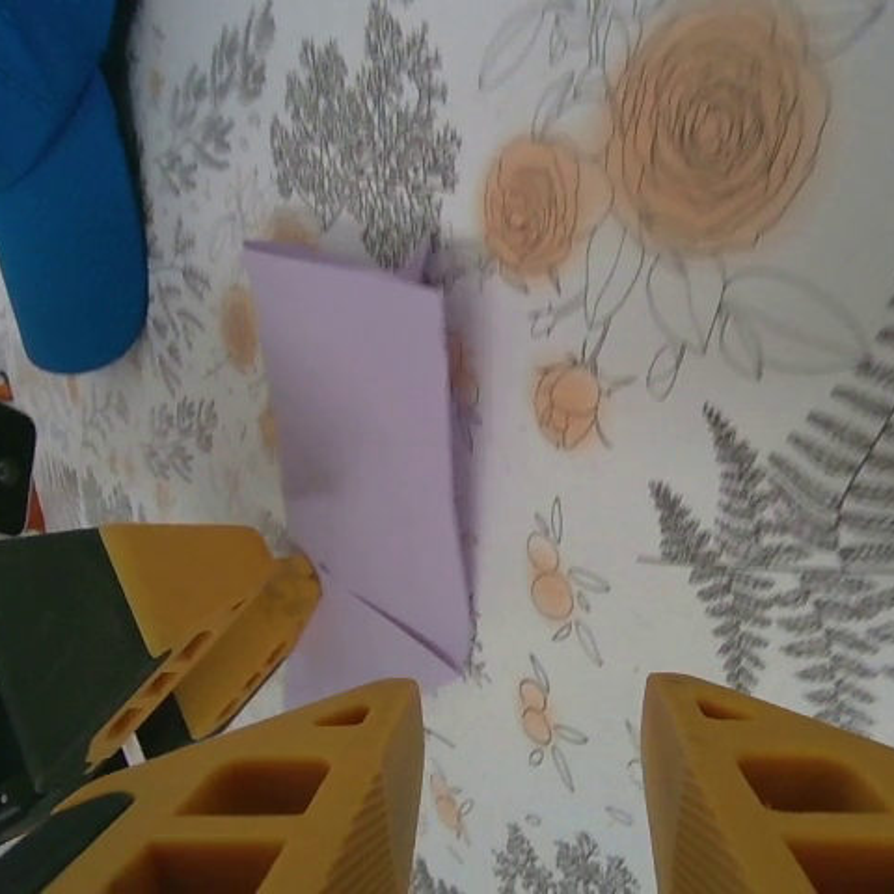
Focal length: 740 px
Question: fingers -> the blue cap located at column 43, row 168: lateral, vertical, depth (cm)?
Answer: left: 19.3cm; up: 4.3cm; forward: 23.8cm

